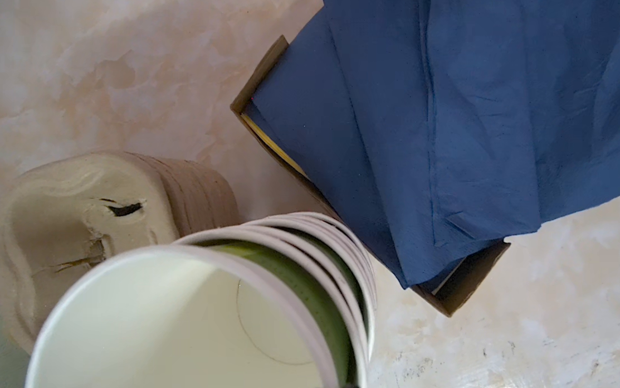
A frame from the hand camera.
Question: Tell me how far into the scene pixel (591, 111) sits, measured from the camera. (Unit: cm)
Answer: It's 22.8 cm away.

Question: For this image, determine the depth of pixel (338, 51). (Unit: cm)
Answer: It's roughly 25.1 cm from the lens.

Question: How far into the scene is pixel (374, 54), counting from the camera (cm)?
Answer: Maybe 24.4 cm.

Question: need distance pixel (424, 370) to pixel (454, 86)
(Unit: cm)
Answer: It comes to 21.2 cm.

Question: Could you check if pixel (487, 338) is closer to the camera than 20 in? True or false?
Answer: true

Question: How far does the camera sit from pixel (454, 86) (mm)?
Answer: Estimated at 232 mm.

